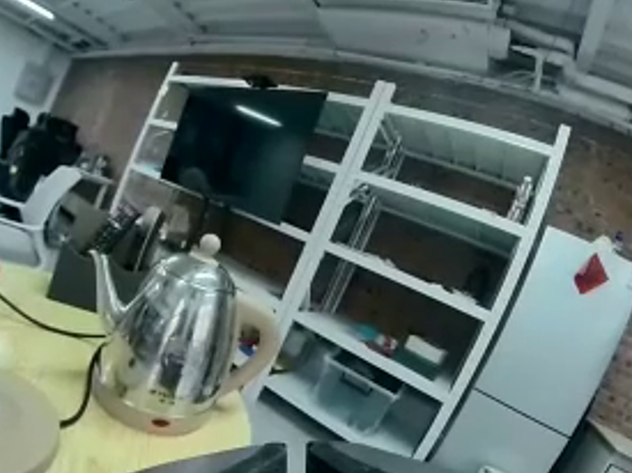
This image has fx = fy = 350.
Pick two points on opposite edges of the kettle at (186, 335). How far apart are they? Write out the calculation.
Physical span ≈ 20.9 cm
Edge pixels: (102, 349), (274, 321)
Apparent span = √((274 - 102)² + (349 - 321)²) = 174 px
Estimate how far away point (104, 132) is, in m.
4.141
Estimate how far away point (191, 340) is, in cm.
36.3
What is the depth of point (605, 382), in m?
1.604
